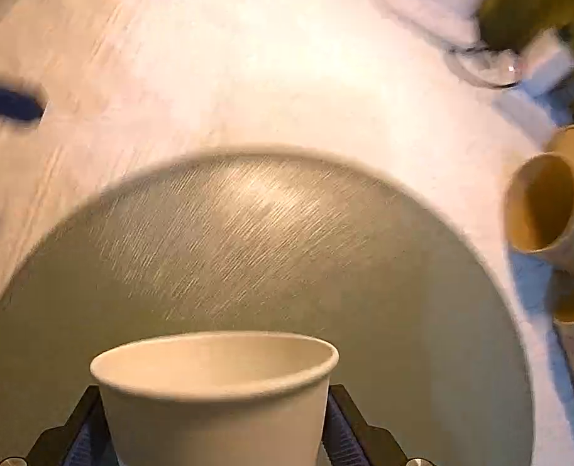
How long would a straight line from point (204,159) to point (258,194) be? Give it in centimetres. Approx. 3.2 centimetres
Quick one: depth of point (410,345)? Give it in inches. Approx. 7.3 inches
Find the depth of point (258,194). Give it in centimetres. Approx. 19.1 centimetres
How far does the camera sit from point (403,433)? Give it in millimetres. Approx. 167 millimetres
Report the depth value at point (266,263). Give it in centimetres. Approx. 17.8 centimetres
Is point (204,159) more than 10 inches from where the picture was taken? No
